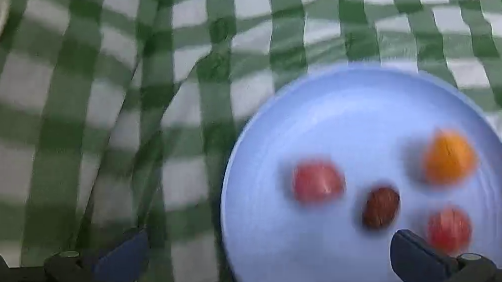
Operator: What is the camera-frame offset (left/right, up/down, forward/back) of the light blue plate at (334, 104) relative to the red tomato at (317, 181)?
Robot: Right by 1.6 centimetres / up by 5.1 centimetres / forward by 3.7 centimetres.
Operator: Please state how far the dark red date at (381, 207) has to travel left/right, up/down and forward/back, in directions relative to the camera, to get to the red tomato at (317, 181).
Robot: Left by 3.9 centimetres / up by 1.6 centimetres / forward by 0.7 centimetres.
Operator: Is the red tomato at (317, 181) narrow enough to fit between fingers that open to 4.6 centimetres? Reply YES or NO.
Robot: YES.
